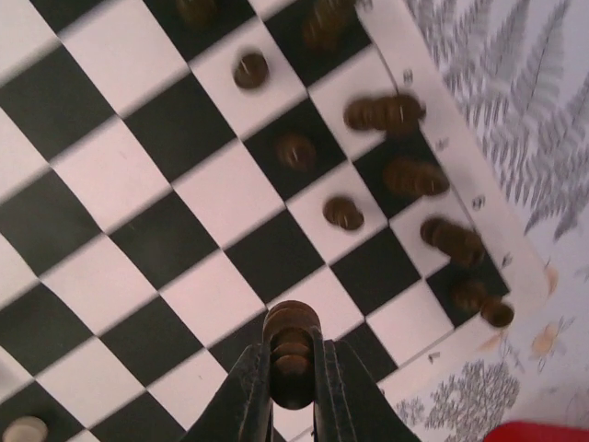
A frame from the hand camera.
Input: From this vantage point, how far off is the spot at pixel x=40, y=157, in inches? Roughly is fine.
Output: 7 in
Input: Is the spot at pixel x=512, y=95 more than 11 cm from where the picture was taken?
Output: Yes
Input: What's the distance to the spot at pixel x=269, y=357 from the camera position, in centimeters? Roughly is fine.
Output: 8 cm
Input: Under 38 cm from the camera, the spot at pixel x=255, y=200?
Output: Yes
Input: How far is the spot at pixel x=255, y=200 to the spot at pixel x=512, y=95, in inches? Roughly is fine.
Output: 5 in
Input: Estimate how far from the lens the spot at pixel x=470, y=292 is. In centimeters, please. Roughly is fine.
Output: 20 cm
